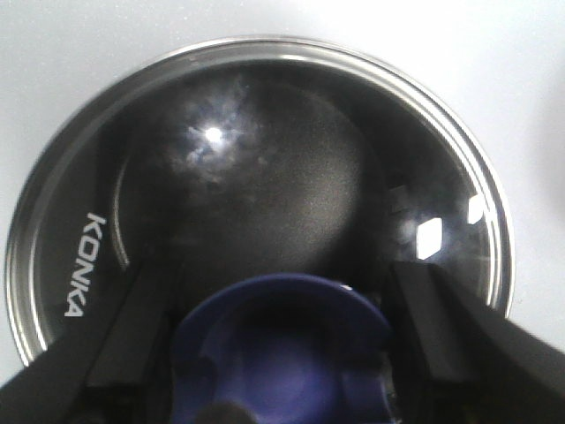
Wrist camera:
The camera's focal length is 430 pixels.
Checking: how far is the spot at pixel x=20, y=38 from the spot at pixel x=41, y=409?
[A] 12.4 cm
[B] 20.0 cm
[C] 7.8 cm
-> B
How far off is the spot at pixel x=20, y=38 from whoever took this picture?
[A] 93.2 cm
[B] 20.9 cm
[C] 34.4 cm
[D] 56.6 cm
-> B
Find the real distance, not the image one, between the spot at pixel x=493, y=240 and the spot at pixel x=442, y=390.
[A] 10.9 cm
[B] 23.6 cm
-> A
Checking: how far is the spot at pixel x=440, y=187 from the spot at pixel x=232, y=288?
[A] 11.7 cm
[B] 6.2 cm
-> A
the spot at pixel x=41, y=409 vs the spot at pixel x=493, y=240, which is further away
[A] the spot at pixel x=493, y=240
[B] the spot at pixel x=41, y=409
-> A
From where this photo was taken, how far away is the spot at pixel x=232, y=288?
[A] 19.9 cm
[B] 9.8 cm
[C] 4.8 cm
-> B
